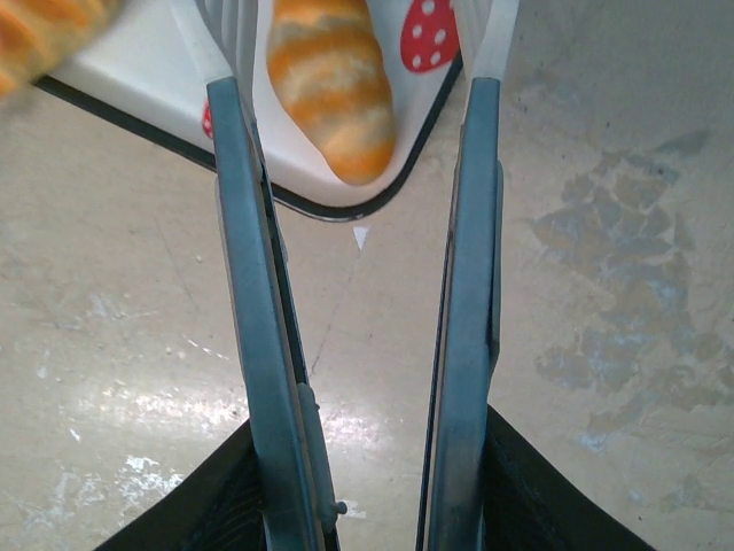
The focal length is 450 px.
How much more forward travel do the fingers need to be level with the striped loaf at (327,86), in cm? 17.0 cm.
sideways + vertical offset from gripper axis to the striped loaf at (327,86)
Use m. 0.024 m left, 0.052 m up.
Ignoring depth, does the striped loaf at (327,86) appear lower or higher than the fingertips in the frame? Higher.
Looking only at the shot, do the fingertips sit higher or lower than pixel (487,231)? Lower.
